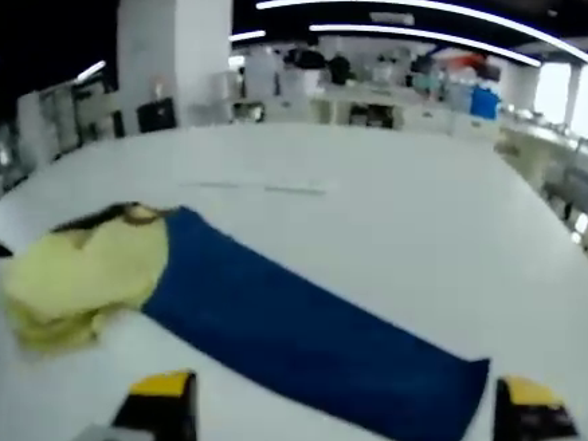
The point at <344, 424> vs the blue panel near <302, 330>, which is nearer the lens? The point at <344, 424>.
Please verify whether the lens is less than 170 cm from the point at <312, 154>. Answer yes or no. Yes.
how far is it the point at <399, 363> to the blue panel near <302, 330>
Report lengths in centimeters. 8.4 cm.
How far does the point at <403, 192> lie from the point of view of this shot in centimeters? 45.5 cm.
Report the depth value at the point at <399, 363>. Report lengths in centimeters. 18.0 cm.
What's the depth to the point at <412, 54> in centimeters? 506.8 cm.
